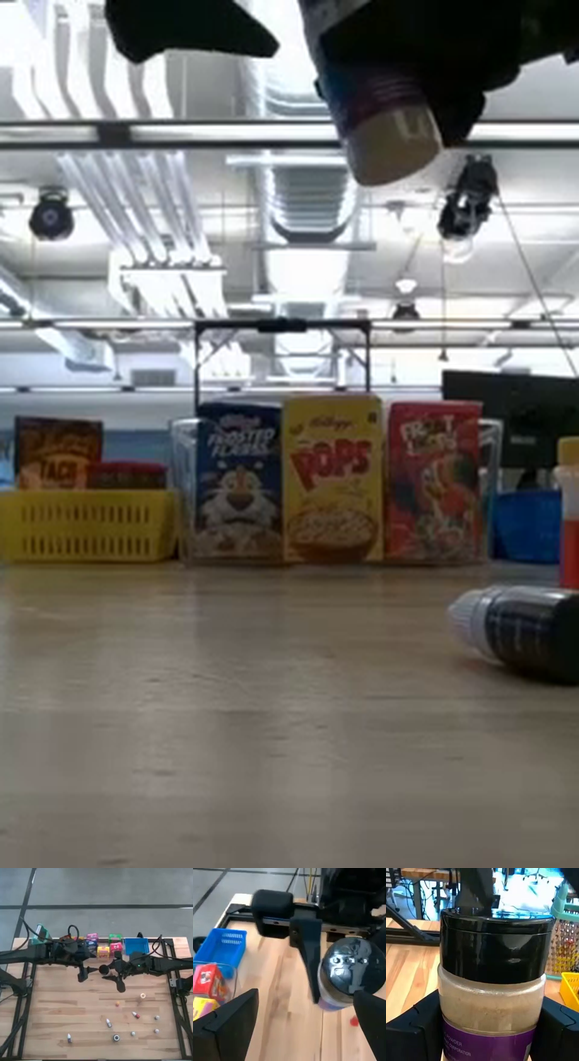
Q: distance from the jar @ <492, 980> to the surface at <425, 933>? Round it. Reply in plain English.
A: ~57 centimeters
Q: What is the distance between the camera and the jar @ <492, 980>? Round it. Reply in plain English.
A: The depth is 6 centimeters.
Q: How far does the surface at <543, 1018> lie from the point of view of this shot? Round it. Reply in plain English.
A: I'd estimate 7 centimeters.
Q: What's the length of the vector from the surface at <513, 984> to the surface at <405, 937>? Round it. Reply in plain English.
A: About 60 centimeters.
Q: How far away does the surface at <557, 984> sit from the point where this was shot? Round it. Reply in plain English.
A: Looks like 52 centimeters.
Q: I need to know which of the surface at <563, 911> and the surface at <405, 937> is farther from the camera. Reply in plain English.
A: The surface at <405, 937> sits farther back.
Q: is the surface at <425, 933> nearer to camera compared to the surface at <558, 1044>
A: no
